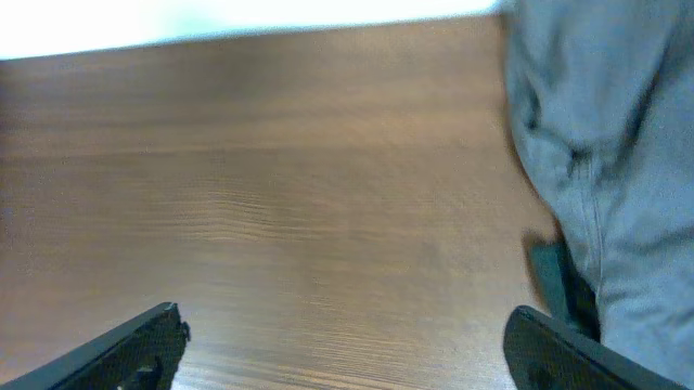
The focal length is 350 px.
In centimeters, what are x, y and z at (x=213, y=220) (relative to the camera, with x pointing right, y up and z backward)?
(-15.2, -3.1, -40.8)

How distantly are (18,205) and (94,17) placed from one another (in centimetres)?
27.3

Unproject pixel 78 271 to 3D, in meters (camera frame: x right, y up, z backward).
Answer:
(-0.332, -0.098, -0.436)

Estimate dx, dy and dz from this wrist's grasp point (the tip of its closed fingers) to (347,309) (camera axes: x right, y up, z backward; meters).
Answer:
(0.004, -0.084, -0.265)

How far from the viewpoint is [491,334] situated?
328 millimetres

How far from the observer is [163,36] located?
1.485 ft

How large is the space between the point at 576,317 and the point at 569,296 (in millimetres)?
18

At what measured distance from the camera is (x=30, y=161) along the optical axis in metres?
0.480

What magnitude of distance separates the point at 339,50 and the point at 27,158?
455 mm

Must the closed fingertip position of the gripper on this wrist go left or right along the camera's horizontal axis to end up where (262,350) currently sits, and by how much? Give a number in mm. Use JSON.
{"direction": "left", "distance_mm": 86}

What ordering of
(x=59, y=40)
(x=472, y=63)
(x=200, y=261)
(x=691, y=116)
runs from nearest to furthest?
(x=691, y=116) → (x=472, y=63) → (x=200, y=261) → (x=59, y=40)

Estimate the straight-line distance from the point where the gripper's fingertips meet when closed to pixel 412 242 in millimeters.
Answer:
271

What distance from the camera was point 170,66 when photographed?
45.3 centimetres

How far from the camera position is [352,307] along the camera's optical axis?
359mm

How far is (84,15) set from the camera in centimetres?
41.8

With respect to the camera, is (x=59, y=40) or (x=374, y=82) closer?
(x=374, y=82)

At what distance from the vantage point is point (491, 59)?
0.366m

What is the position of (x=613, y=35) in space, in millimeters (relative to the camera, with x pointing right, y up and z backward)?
(226, 133, -292)

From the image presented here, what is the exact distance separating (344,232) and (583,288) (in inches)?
8.78

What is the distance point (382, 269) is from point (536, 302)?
145 mm

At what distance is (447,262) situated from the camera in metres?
0.346

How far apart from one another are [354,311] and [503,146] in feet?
0.736

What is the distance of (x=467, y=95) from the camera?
0.366 m

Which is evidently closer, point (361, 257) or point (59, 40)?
point (361, 257)

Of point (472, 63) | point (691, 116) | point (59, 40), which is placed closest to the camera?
point (691, 116)

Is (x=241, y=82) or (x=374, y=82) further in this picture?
(x=241, y=82)

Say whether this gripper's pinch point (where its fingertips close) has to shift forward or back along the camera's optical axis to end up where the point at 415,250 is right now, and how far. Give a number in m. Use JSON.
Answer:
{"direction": "forward", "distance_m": 0.259}
